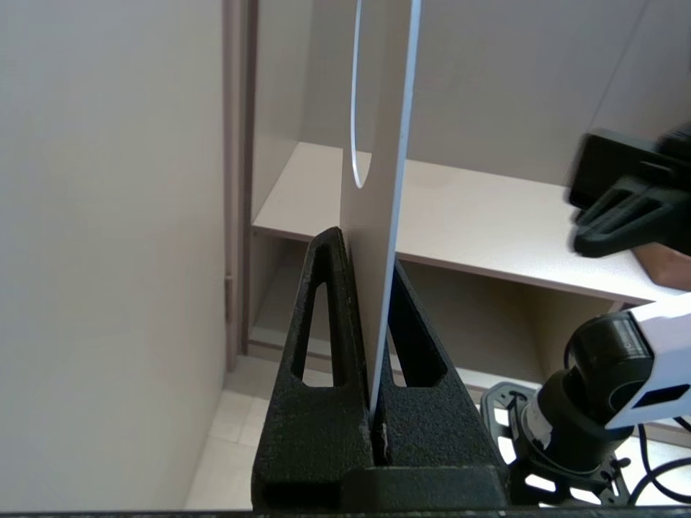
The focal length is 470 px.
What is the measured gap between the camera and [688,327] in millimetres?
407

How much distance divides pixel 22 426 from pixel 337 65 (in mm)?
1163

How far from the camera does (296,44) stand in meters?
1.116

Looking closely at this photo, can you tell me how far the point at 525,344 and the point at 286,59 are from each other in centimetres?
99.0

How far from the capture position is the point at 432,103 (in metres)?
1.321

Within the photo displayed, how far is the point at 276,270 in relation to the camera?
136.3 cm

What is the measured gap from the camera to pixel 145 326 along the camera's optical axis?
0.580 metres

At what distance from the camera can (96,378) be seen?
18.48 inches

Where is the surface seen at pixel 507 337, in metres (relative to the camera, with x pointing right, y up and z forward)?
(0.458, -0.223, 1.361)

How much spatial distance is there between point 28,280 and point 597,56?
1.348 m

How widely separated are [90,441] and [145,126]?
35.0cm

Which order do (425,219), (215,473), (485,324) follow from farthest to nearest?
(485,324), (425,219), (215,473)

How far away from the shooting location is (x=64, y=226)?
1.246 feet

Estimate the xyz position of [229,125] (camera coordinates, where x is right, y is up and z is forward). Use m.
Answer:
(-0.199, 0.228, 0.782)

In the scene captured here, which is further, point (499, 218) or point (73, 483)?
point (499, 218)

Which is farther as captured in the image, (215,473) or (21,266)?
(215,473)

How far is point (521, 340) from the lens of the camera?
1358 mm
